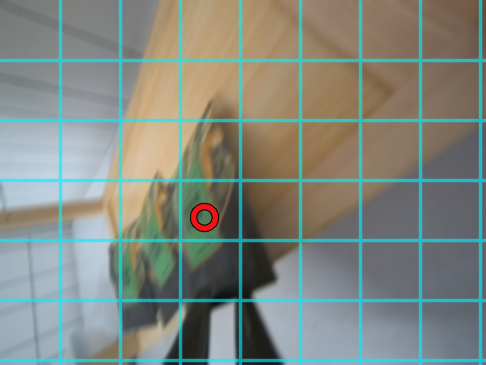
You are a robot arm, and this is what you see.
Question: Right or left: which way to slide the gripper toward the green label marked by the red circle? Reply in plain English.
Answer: Measured against the claw, the green label marked by the red circle lies left.

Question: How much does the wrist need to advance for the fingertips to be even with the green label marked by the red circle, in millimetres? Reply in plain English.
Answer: For the fingertips to be even with the green label marked by the red circle, the arm must advance 26 mm.

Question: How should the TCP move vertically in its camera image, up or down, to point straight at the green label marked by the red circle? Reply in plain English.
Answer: In this camera frame, the fingers aim at the green label marked by the red circle once they move up.

